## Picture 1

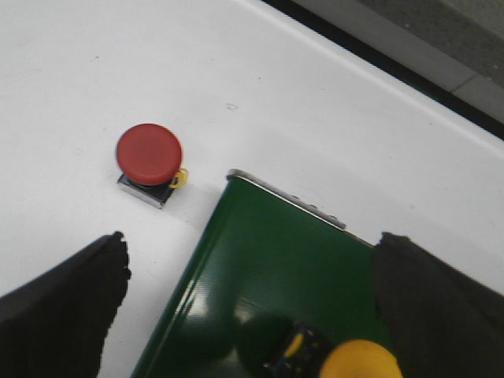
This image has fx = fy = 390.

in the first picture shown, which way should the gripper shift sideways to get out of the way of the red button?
Right.
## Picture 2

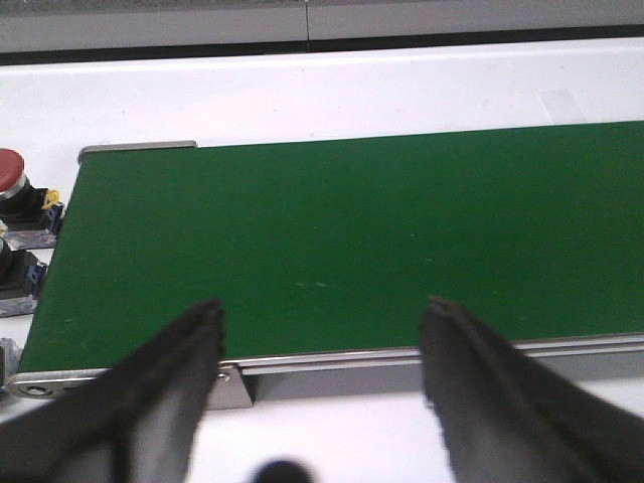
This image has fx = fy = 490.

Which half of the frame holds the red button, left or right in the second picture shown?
Left.
